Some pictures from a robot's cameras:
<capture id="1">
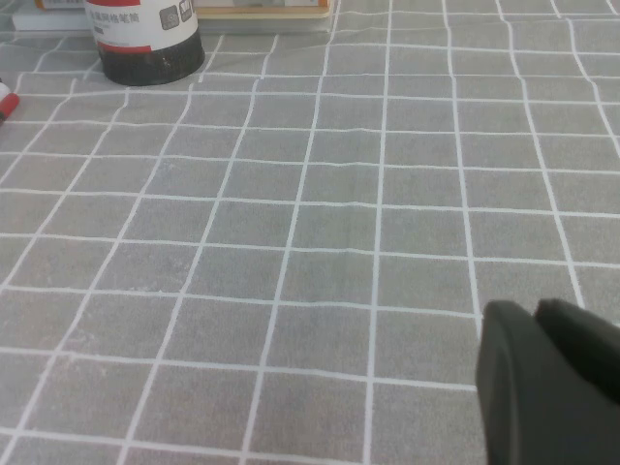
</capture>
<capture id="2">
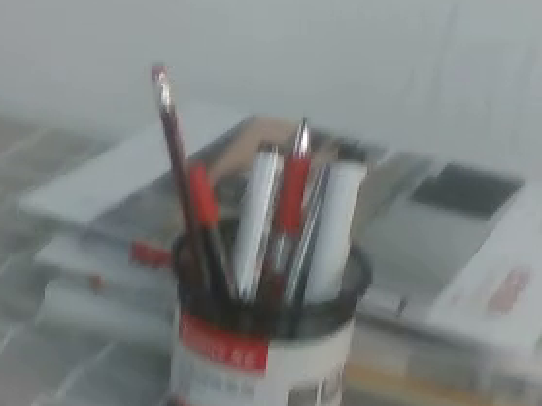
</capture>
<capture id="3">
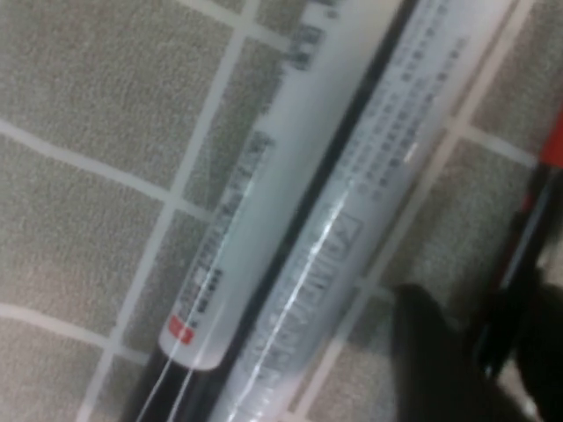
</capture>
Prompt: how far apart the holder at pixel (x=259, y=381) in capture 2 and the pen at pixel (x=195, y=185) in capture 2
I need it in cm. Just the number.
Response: 9.2

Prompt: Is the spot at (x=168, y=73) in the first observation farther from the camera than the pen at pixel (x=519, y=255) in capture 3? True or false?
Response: true

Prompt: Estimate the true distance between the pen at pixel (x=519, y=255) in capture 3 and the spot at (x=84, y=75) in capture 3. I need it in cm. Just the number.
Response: 10.6

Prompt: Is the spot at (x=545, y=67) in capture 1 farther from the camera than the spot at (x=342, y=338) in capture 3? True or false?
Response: true

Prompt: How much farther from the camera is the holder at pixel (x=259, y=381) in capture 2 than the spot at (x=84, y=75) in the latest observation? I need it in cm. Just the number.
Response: 39.2

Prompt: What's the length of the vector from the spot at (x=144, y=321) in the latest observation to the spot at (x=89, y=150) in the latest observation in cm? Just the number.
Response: 4.5

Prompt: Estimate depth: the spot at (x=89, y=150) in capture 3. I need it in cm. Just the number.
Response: 12.5

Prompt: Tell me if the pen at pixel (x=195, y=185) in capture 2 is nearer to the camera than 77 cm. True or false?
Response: true

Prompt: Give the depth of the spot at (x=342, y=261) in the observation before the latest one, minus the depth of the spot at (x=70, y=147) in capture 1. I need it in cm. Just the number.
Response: 13.8

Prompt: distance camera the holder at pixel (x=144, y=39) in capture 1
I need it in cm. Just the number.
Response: 44.2

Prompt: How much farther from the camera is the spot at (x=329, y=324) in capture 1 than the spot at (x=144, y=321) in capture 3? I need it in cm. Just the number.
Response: 14.5

